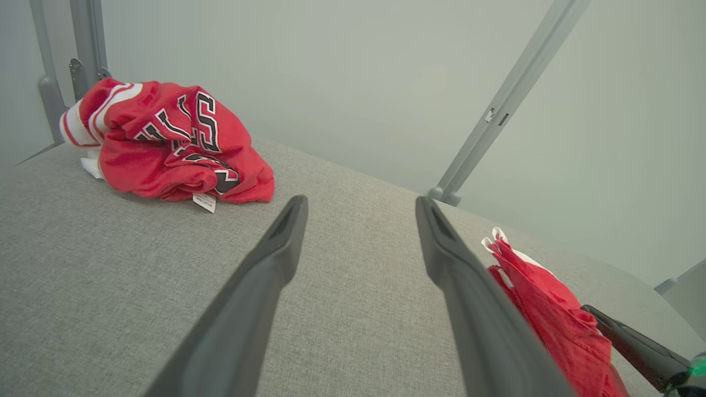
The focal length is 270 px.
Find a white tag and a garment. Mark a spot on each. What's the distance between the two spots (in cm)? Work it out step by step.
White tag: at (202, 199), depth ≈ 25.9 cm
Garment: at (170, 137), depth ≈ 24.1 cm
Gap in the image plane ≈ 6.0 cm
Depth gap = 25.9 − 24.1 = 1.8 cm
Straight-line distance = √(gap in the image plane² + depth gap²) = √(6.0² + 1.8²) = 6.3 cm
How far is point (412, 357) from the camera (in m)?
0.221
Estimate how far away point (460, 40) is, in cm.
55.1
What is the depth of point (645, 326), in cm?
39.1
